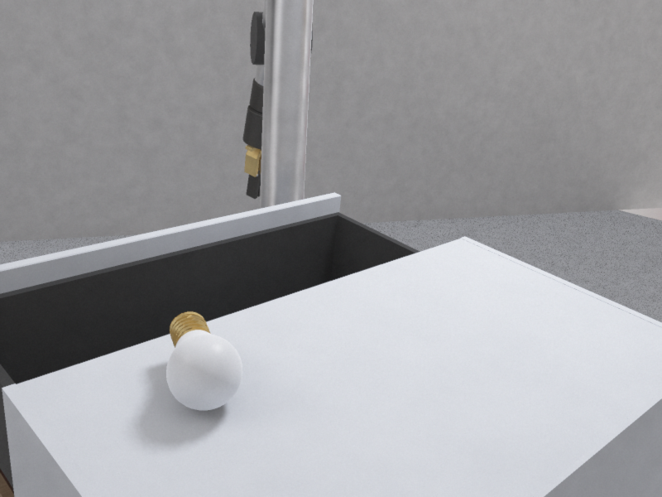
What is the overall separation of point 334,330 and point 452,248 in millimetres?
223

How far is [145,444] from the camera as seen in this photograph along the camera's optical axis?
0.400 meters

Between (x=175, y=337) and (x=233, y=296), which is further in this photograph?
(x=233, y=296)

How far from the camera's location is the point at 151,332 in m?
0.721

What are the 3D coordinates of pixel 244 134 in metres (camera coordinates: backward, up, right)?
(-1.151, 0.191, -0.145)

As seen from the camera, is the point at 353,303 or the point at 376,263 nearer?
the point at 353,303

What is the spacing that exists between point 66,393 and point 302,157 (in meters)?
0.558

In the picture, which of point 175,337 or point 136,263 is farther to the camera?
point 136,263

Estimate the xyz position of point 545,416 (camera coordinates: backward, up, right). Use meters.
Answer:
(-0.463, -0.113, 0.145)

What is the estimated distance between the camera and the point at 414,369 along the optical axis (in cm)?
49.9

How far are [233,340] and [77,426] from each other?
0.439ft

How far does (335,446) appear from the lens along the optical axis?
1.360ft

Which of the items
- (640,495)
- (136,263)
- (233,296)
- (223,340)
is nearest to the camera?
(223,340)

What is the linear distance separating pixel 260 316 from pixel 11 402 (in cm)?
19.1

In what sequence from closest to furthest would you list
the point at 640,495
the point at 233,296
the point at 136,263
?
the point at 640,495, the point at 136,263, the point at 233,296

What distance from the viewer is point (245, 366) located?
48.1 cm

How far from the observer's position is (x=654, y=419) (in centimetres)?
50.6

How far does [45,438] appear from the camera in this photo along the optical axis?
0.395 m

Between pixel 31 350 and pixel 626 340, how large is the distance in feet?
1.728

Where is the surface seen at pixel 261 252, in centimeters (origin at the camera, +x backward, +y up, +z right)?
(-78.8, -0.4, -8.0)

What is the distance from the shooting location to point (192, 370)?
0.408 metres

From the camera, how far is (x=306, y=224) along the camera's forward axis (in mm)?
822

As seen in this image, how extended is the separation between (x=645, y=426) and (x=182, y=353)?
1.092 ft
